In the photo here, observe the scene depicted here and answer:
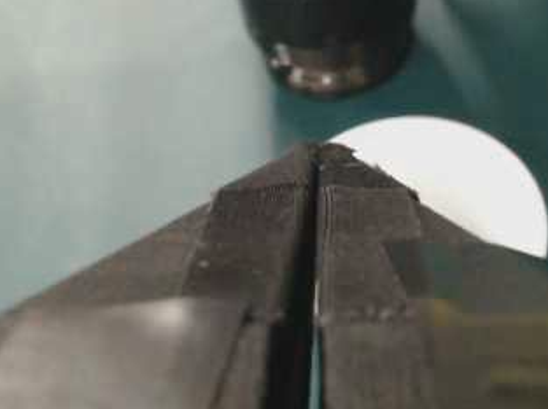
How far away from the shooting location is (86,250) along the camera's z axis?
423mm

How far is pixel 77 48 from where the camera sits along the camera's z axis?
489mm

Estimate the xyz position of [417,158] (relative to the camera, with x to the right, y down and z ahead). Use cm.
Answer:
(4.5, -1.5, 34.2)

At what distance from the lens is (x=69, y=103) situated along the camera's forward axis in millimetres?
470

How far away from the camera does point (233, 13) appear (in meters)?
0.485

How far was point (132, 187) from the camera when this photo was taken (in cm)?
43.7

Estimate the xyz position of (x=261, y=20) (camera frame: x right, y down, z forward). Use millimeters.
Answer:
(-5, -69, 409)

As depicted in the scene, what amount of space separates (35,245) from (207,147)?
0.076 meters

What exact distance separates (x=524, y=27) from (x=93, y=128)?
0.183 meters

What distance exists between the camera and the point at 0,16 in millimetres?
511

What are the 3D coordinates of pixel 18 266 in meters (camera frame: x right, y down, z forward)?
(-0.096, 0.024, 0.425)

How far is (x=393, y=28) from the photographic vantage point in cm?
40.8

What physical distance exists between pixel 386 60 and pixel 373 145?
9.2 centimetres

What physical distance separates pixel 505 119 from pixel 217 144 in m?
0.114

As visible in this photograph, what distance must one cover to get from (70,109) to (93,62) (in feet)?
0.089

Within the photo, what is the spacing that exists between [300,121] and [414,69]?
5.2 cm

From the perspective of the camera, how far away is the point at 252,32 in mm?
424

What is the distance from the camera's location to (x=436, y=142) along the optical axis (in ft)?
1.112
